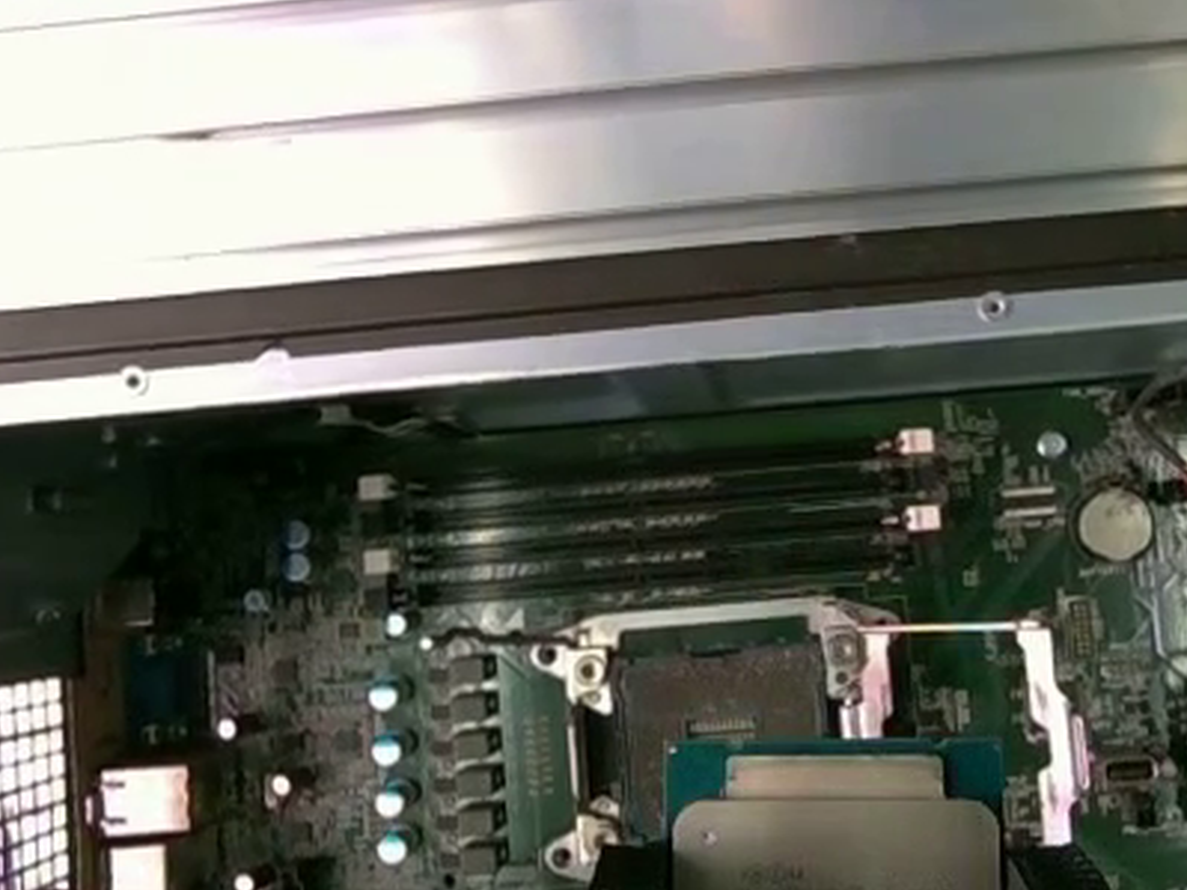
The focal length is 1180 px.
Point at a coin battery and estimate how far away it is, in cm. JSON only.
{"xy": [1111, 519], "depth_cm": 32.5}
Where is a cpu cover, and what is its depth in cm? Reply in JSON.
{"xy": [1051, 733], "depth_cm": 32.3}
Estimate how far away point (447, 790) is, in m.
0.326
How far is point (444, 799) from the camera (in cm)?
32.7
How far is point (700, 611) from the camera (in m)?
0.329
